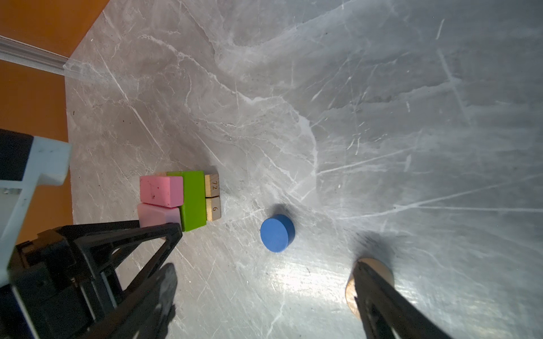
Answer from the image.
> Which lies at the greater depth: point x=110, y=217 or the tower located at x=192, y=199?
Point x=110, y=217 is deeper.
> Which sits further from the lens, point x=212, y=37 or point x=308, y=65?
Point x=212, y=37.
> Point x=260, y=92 closer than point x=203, y=149?
Yes
> Point x=245, y=218 — depth? A rough figure will do.
Around 8 inches.
> How much distance separates the camera from point x=472, y=219? A rough figure will do.
Approximately 5 inches.
> How far is the tower located at x=192, y=199 from point x=203, y=149? A rough figure will do.
It's about 3 inches.
